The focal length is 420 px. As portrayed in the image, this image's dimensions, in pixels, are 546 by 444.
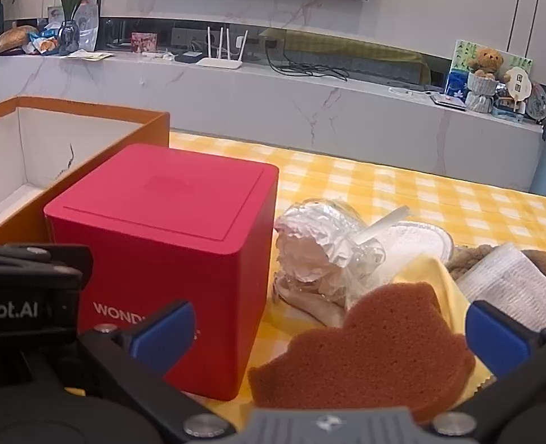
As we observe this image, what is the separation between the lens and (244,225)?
217mm

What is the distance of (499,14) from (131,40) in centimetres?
181.9

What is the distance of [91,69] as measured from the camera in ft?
6.050

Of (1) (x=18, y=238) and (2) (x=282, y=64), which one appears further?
(2) (x=282, y=64)

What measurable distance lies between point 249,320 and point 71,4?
2225 mm

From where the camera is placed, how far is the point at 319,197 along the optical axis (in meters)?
0.510

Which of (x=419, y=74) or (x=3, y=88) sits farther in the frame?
(x=3, y=88)

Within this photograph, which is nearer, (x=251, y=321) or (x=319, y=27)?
(x=251, y=321)

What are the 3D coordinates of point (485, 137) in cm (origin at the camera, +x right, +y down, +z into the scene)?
(88.2, -35.3, 158.9)

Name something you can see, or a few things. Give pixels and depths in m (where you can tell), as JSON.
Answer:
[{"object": "white mesh packet", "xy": [518, 291]}, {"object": "yellow cloth", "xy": [442, 291]}, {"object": "yellow checked tablecloth", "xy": [507, 211], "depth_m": 0.528}, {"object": "brown bear-shaped sponge", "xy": [371, 347], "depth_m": 0.207}]

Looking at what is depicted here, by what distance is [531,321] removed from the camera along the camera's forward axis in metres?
0.226

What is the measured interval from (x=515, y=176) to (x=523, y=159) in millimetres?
89

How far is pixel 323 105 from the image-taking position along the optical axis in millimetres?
1696

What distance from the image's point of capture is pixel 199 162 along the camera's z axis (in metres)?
0.281

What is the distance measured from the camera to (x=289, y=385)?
0.721 feet

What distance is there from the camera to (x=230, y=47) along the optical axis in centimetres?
186.3

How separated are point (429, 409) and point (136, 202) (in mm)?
184

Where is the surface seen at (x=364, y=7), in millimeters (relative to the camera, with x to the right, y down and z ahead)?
(386, -959, 1689)
